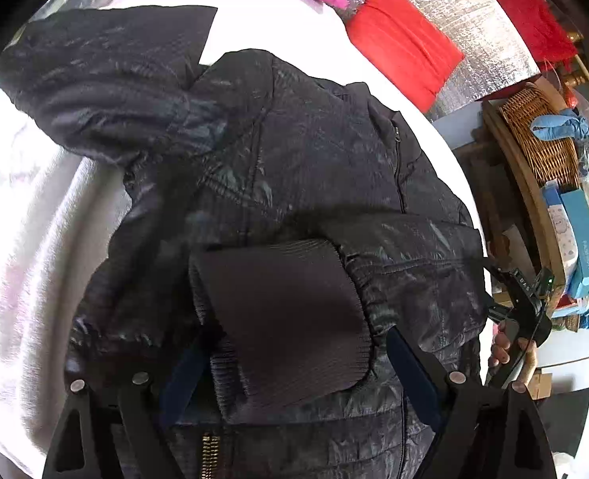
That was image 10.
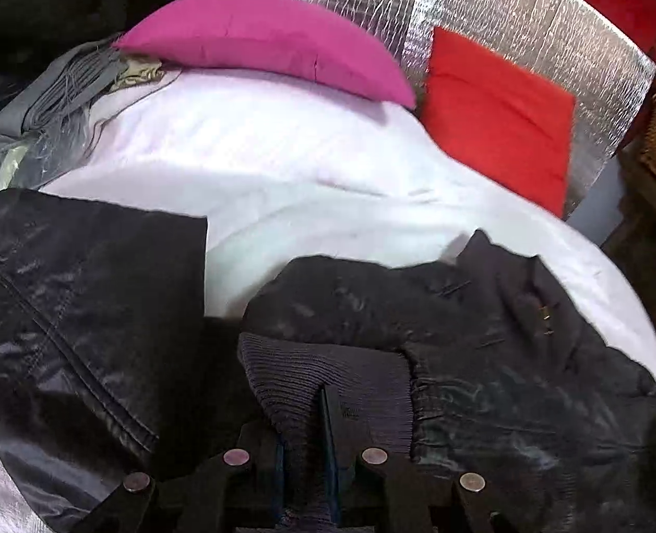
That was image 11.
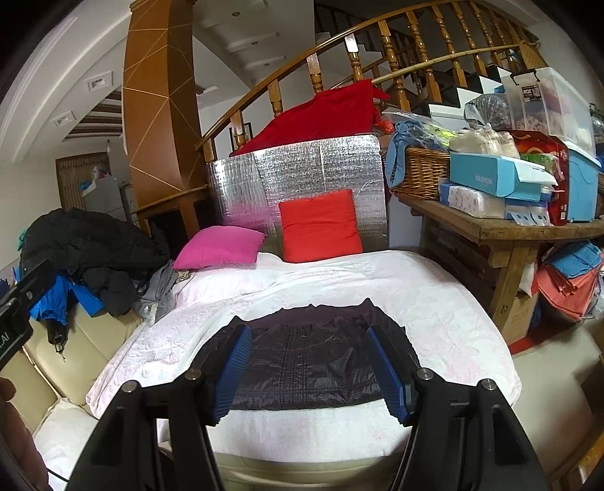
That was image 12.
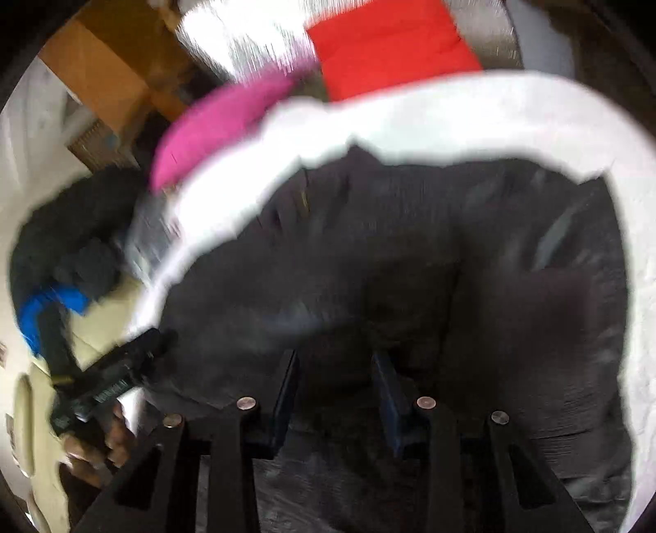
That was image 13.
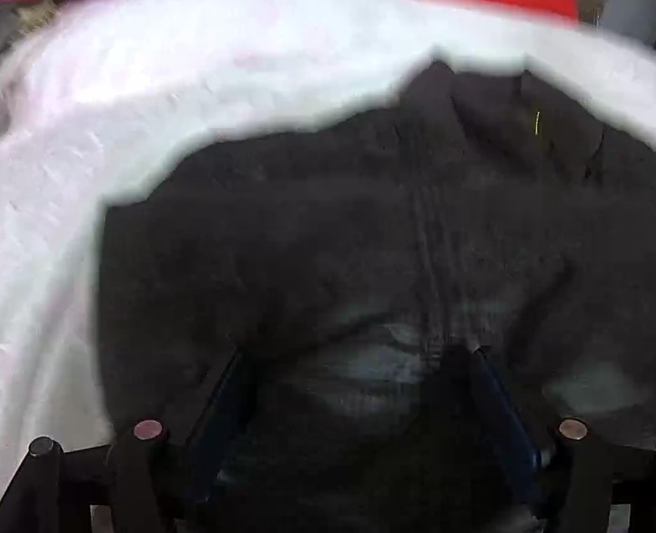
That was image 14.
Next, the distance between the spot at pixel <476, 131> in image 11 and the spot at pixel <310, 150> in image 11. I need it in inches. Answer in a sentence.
They're about 16.2 in apart.
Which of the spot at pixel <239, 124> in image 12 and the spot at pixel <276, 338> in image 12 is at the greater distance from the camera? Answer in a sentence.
The spot at pixel <239, 124> in image 12 is the farther one.
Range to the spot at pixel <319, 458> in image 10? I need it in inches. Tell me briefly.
Roughly 4.3 in from the viewpoint.
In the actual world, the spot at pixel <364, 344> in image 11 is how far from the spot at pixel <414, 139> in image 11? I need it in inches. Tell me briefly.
Best guess: 14.3 in.
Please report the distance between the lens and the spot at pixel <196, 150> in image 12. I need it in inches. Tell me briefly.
Looks like 46.8 in.
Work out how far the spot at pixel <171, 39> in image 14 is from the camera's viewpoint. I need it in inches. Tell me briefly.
Close to 13.6 in.
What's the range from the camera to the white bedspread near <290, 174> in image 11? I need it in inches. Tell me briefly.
14.4 in, roughly.
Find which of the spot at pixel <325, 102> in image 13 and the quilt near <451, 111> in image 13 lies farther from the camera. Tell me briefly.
the spot at pixel <325, 102> in image 13
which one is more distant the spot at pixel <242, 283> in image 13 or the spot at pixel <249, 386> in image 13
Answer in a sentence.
I think the spot at pixel <242, 283> in image 13.
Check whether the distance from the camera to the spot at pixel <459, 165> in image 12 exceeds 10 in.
Yes
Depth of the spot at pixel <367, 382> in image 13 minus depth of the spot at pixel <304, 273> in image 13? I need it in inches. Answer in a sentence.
That's about -2.6 in.
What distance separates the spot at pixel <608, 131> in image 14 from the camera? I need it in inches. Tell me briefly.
About 10.9 in.
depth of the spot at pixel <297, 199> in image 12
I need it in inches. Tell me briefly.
Maybe 50.2 in.
